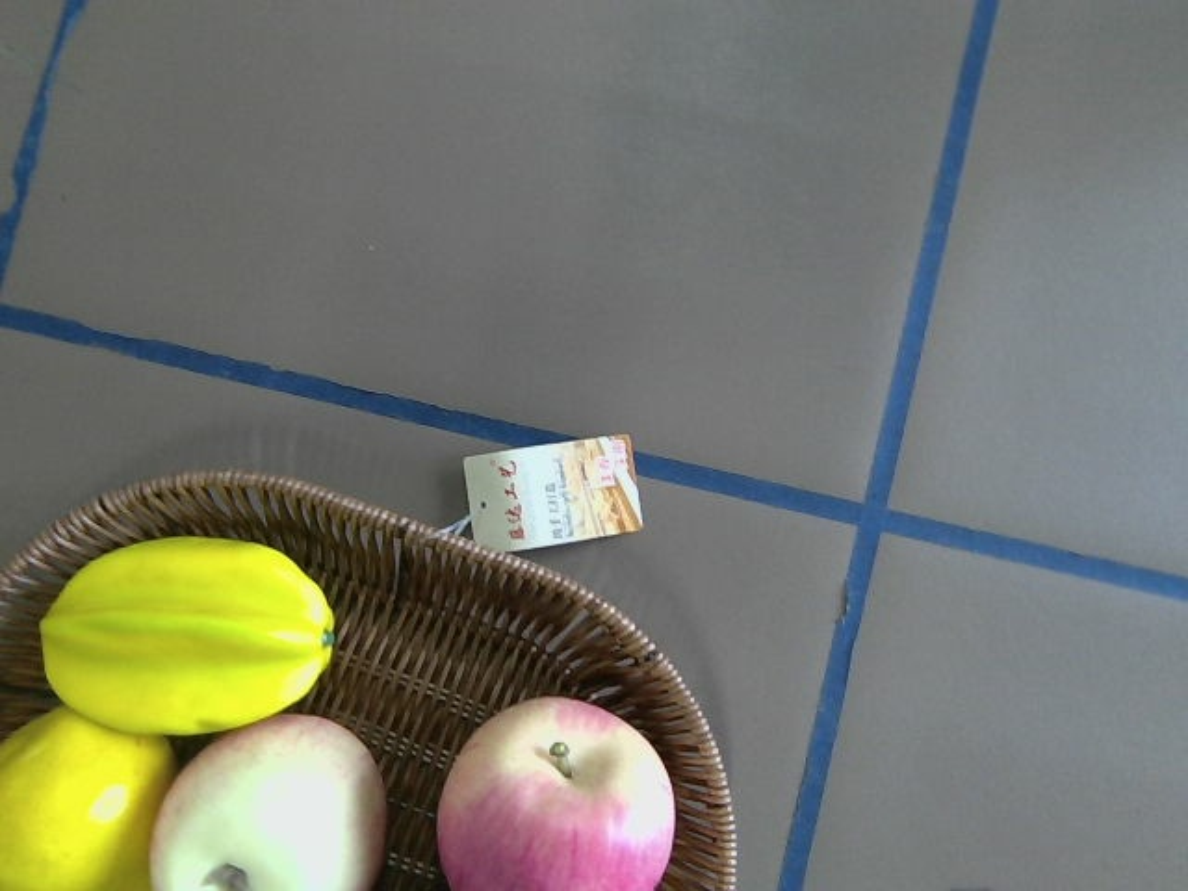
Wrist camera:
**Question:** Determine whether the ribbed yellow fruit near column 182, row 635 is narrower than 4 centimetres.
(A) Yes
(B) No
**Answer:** B

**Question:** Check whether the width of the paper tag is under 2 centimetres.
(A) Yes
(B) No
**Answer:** B

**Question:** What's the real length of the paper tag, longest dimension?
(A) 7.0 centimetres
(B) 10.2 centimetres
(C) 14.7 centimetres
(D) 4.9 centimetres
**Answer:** A

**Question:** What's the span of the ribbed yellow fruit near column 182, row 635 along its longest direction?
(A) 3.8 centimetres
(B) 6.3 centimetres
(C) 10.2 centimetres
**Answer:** C

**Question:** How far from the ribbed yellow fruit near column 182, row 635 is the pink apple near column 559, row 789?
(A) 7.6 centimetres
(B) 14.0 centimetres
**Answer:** B

